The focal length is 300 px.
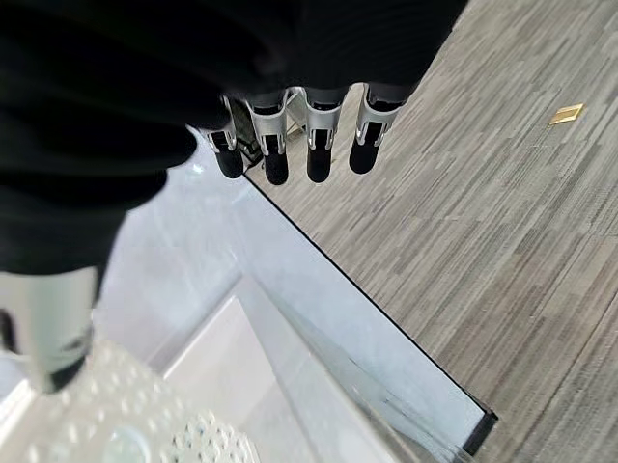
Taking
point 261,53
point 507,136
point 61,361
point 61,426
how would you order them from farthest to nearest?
point 507,136, point 61,426, point 61,361, point 261,53

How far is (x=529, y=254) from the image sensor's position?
1.00 m

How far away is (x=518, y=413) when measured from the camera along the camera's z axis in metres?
0.75

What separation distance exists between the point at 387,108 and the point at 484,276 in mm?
1160

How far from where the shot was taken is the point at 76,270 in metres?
0.08

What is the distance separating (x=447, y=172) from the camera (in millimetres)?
1614

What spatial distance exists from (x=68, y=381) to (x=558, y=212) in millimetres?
1346

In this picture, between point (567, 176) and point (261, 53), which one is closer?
point (261, 53)

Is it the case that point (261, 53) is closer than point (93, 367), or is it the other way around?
point (261, 53)

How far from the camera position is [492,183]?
1.34 meters

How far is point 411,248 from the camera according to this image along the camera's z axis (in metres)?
1.45

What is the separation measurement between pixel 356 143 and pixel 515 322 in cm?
99.0

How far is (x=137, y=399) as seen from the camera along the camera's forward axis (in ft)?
0.74

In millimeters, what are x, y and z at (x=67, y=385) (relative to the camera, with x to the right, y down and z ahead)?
(-85, 53, 115)

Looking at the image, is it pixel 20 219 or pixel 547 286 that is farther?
pixel 547 286

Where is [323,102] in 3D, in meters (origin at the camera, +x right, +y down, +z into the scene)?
(0.013, -0.061, 0.131)

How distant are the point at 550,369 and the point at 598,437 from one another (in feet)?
0.55

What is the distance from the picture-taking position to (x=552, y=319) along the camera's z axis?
82.2 centimetres

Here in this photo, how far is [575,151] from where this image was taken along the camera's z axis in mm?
1137

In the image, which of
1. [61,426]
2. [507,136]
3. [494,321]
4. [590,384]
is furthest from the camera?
[507,136]

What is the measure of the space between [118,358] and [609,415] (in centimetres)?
92.4

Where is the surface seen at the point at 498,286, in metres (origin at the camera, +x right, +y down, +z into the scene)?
(0.678, 0.135, 1.008)

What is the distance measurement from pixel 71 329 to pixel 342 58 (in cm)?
10.7
